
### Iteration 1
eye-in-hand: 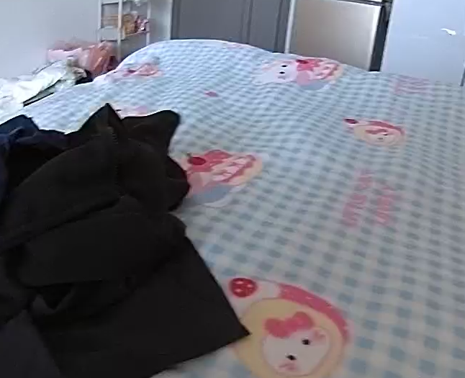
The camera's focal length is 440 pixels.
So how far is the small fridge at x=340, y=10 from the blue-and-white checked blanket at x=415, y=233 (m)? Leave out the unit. 1.8

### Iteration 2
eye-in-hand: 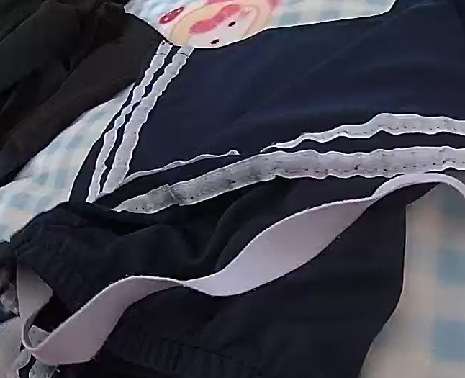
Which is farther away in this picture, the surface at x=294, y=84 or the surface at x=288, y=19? surface at x=288, y=19
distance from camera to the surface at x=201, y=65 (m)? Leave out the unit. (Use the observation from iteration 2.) 0.3
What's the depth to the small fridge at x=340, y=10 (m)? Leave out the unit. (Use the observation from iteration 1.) 2.1

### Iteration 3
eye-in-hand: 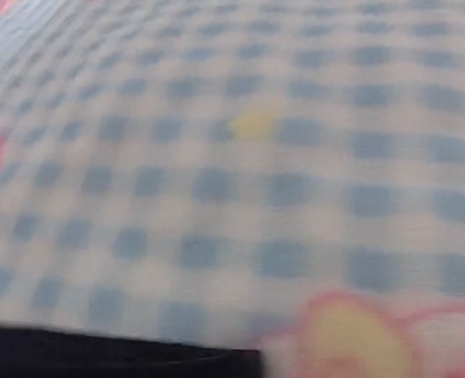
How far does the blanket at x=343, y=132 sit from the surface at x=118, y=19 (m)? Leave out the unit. 0.2
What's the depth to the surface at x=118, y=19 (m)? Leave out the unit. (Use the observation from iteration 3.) 0.3
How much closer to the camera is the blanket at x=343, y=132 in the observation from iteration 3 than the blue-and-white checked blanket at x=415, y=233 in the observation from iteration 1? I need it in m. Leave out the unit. 0.4
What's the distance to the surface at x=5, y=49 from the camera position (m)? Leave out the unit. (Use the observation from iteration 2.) 0.4
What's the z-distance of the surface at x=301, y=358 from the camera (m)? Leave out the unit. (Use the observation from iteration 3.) 0.1
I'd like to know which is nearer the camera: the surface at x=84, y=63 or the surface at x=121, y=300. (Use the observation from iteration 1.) surface at x=121, y=300
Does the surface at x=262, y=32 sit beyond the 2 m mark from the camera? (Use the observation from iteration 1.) Yes
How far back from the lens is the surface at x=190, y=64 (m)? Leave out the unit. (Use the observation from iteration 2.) 0.3
